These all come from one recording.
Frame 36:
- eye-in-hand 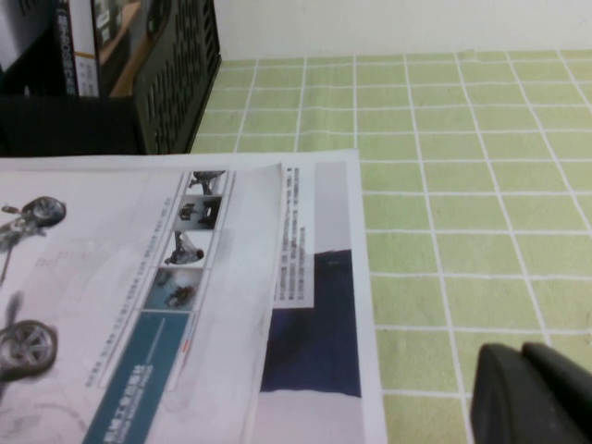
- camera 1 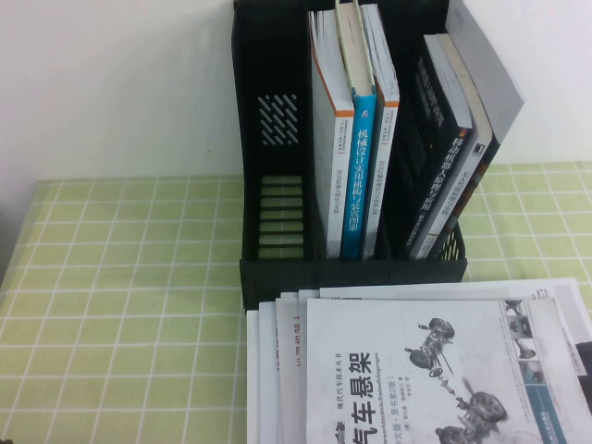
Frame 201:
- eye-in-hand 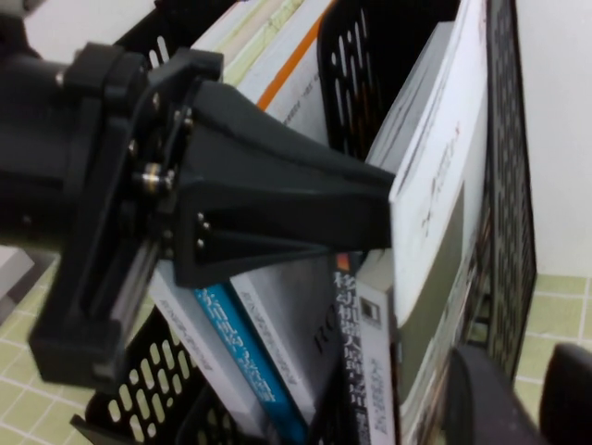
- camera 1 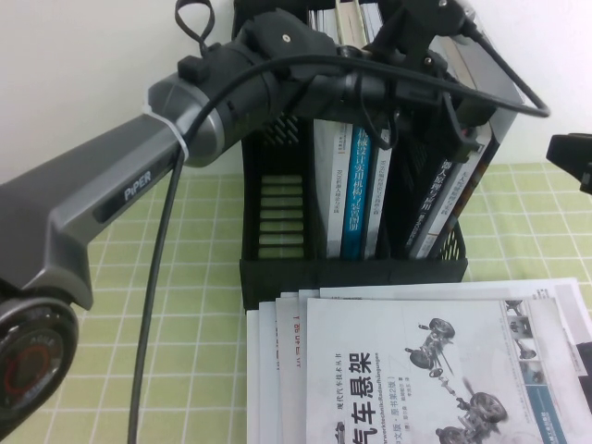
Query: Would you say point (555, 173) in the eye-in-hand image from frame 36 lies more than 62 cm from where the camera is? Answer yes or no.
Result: No
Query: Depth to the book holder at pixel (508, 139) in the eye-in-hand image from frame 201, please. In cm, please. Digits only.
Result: 30.2
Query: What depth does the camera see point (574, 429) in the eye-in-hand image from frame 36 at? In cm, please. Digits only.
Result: 8.1
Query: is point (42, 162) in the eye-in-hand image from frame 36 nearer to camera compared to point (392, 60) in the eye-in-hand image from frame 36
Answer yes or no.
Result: Yes
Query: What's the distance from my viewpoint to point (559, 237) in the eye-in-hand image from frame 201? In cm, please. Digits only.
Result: 44.0
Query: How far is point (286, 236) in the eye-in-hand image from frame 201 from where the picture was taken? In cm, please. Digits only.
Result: 17.8
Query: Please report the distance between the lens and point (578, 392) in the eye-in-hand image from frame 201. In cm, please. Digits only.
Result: 10.1
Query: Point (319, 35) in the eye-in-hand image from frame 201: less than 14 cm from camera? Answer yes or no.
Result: No
